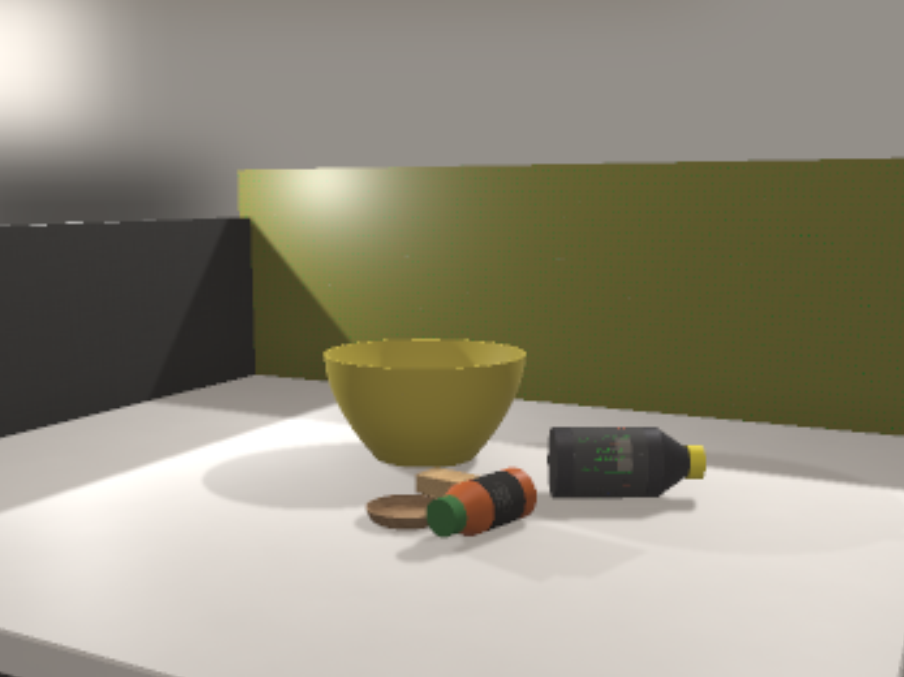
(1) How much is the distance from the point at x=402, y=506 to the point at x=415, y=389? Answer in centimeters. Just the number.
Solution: 12.3
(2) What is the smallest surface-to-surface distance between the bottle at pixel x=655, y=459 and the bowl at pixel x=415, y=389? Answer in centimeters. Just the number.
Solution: 7.6
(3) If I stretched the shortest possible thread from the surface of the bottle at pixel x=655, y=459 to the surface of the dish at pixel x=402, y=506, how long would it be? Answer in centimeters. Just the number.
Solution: 9.7
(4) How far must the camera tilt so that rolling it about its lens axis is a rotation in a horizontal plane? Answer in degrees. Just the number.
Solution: 82
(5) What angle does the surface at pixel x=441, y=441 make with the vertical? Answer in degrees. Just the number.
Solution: 33
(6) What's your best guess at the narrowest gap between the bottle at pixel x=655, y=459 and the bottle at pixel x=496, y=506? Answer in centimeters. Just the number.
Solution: 4.7
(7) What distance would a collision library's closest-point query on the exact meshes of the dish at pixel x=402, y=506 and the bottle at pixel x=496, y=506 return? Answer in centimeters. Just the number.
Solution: 1.1
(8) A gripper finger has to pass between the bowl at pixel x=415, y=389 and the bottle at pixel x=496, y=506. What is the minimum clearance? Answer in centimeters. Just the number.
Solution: 12.0
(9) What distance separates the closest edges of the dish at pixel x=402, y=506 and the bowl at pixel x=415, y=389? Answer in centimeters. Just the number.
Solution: 10.2
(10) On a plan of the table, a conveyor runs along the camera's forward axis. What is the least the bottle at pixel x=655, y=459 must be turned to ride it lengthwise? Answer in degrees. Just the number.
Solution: 88
